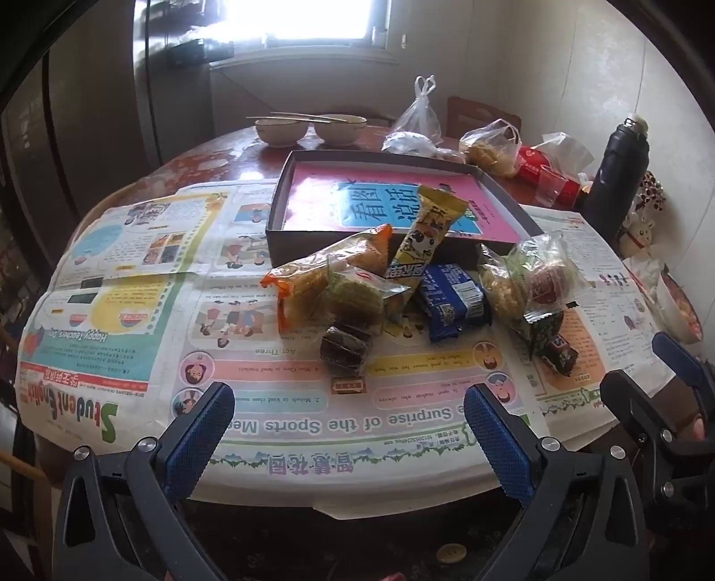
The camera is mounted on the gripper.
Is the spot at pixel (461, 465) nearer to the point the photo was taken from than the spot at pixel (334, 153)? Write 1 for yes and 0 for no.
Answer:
1
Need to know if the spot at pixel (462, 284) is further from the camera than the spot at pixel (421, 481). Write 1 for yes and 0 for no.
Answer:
1
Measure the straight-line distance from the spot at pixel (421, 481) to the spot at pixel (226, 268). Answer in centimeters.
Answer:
23.0 cm
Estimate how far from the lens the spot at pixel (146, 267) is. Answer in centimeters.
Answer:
22.5 cm
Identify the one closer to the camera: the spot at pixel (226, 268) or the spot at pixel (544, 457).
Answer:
the spot at pixel (544, 457)
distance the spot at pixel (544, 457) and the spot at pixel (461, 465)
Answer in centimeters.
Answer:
9.7 cm
